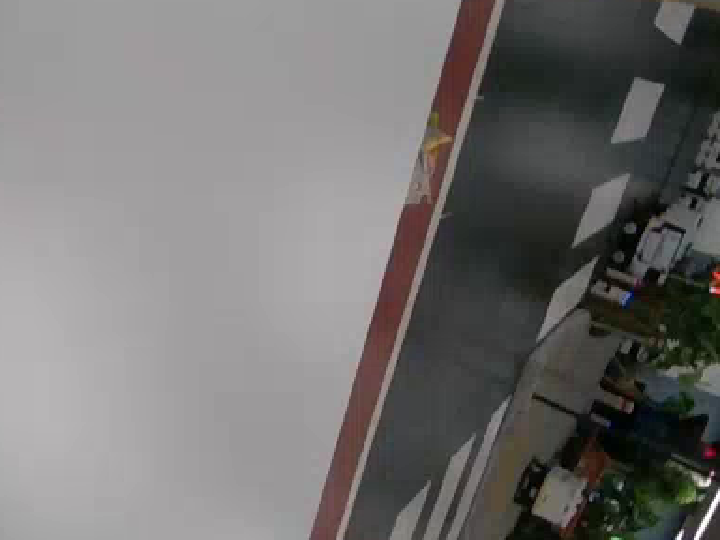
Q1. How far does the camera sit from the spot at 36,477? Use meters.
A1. 0.335 m

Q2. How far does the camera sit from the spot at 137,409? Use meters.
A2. 0.388 m

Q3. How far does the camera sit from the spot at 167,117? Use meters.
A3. 0.327 m

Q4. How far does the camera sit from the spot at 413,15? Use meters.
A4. 0.500 m

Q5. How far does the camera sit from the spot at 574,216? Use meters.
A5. 6.233 m

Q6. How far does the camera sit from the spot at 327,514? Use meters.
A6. 3.643 m

